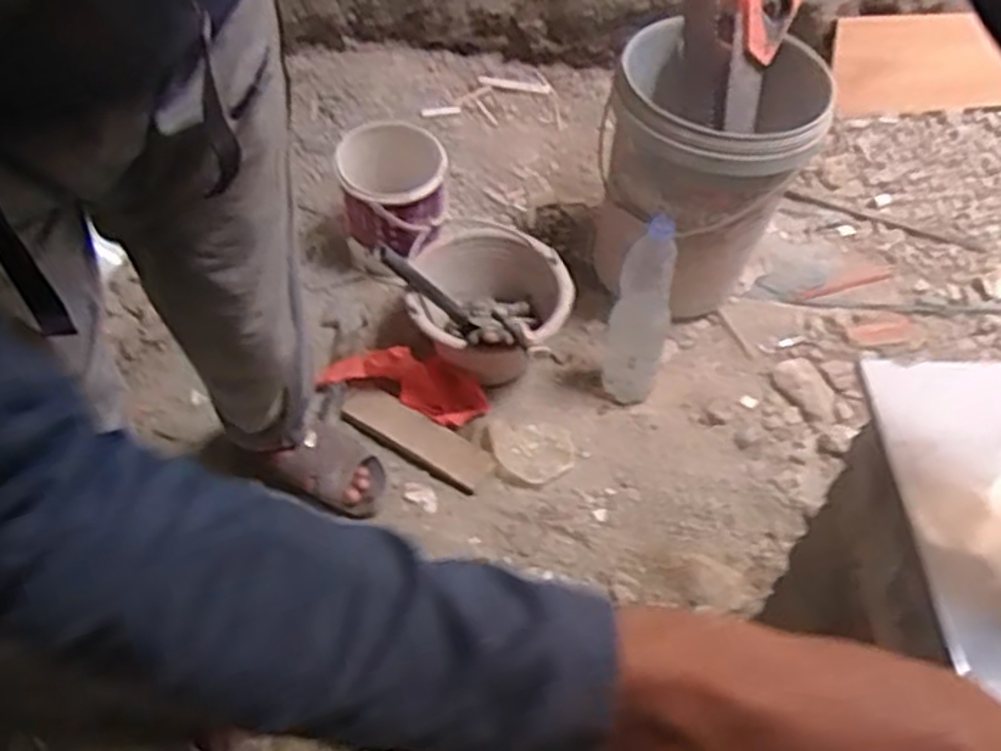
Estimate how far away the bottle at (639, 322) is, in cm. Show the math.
Edges: (665, 215), (617, 404)
Physical span: about 29.2 cm
Span in pixels = sqrt((665 - 617)^2 + (404 - 215)^2) = 195 px
Focal length: about 830 px
Depth = focal length * physical span / span in pixels = 830 * 29.2 / 195 = 124.3 cm
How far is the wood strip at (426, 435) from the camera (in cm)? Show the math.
Edges: (344, 397), (490, 478)
Physical span: about 25.8 cm
Span in pixels = sqrt((490 - 344)^2 + (478 - 397)^2) = 167 px
Depth = focal length * physical span / span in pixels = 830 * 25.8 / 167 = 128.2 cm
